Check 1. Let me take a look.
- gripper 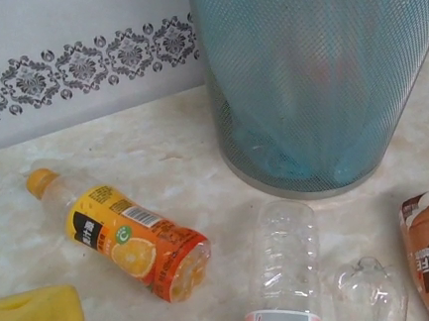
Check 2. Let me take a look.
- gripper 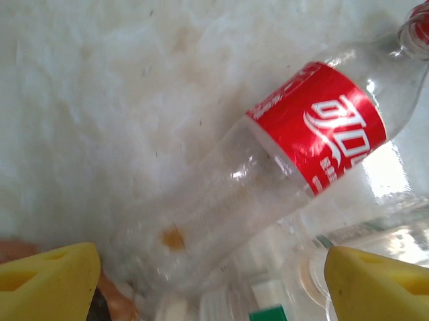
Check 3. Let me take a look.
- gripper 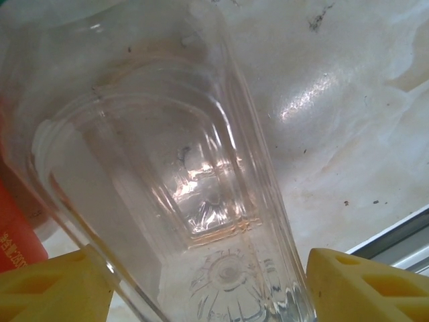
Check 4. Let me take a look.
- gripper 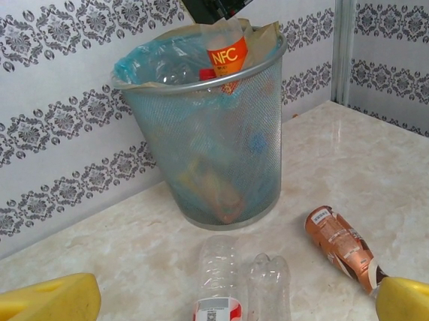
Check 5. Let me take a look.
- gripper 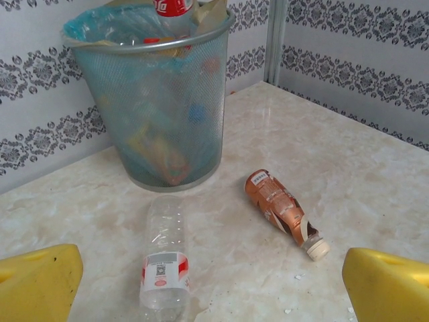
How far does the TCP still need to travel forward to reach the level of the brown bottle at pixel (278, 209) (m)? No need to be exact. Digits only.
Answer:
0.27
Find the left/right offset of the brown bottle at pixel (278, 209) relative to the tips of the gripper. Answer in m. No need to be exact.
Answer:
right: 0.10
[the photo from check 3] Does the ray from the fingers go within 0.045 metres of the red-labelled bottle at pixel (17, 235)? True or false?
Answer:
False
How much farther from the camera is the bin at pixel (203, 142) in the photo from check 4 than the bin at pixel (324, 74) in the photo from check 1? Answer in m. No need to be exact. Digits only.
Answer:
0.09
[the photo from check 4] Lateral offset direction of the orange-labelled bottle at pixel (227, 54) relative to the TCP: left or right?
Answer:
left
